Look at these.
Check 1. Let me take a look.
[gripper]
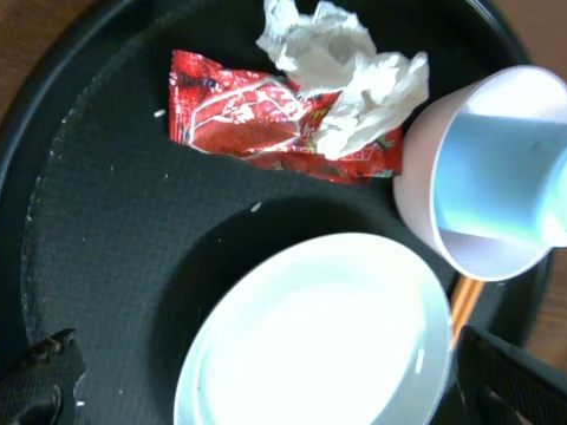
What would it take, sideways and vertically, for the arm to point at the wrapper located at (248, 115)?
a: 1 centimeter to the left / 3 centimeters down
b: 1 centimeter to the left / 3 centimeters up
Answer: b
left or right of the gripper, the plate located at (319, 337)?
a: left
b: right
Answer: b
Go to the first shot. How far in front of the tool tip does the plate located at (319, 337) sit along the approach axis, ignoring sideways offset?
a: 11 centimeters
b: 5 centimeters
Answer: a
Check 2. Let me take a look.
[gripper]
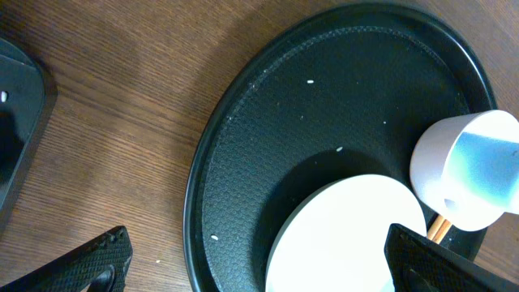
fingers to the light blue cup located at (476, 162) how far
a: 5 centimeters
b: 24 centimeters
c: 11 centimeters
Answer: b
